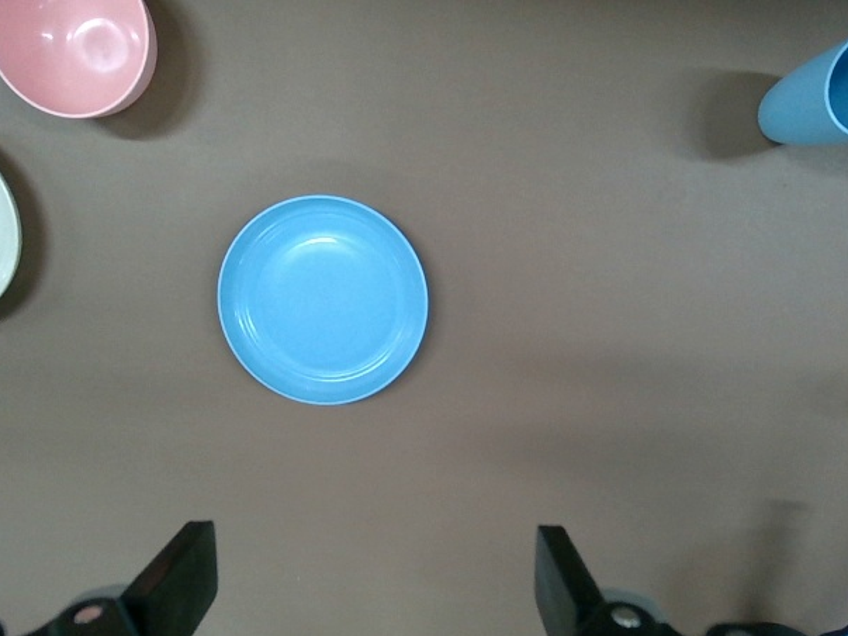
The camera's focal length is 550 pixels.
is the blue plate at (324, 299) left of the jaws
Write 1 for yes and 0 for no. 1
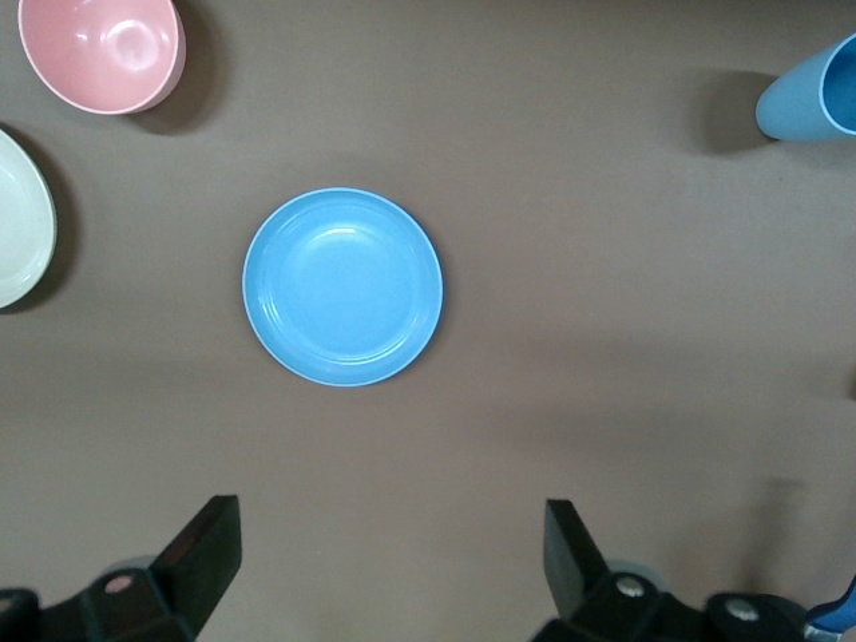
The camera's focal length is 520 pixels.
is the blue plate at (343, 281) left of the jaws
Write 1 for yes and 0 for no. 1
